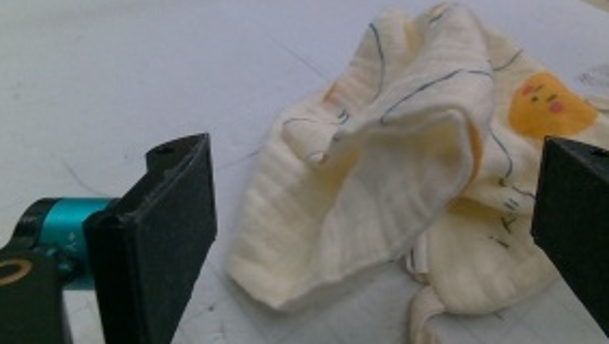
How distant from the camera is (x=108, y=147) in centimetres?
21.5

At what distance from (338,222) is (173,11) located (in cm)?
23.2

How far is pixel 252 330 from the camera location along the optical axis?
160 mm

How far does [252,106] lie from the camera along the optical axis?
0.25m

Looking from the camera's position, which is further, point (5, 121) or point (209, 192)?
point (5, 121)

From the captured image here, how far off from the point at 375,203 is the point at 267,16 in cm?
22.9

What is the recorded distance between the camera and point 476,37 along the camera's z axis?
0.495 ft

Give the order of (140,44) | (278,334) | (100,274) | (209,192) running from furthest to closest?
(140,44) > (278,334) > (209,192) > (100,274)

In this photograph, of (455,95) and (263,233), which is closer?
(455,95)

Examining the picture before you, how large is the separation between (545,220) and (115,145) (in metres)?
0.18

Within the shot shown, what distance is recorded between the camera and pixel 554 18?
15.50 inches

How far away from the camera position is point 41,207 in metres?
0.08

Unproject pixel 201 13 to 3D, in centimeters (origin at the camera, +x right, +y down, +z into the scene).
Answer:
(-7.1, -10.9, 32.0)

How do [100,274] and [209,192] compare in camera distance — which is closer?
[100,274]

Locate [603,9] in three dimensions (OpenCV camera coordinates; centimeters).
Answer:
(30.6, -16.6, 45.0)

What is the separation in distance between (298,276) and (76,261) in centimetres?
9.6

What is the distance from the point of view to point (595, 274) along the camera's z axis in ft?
0.26

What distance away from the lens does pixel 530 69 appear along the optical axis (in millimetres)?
181

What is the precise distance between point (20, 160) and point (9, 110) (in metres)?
0.04

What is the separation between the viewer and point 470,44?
0.15 metres

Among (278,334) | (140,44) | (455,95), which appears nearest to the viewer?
(455,95)

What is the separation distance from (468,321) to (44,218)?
144mm

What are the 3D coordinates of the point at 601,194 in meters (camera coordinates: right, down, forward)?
(0.051, 0.004, 0.077)
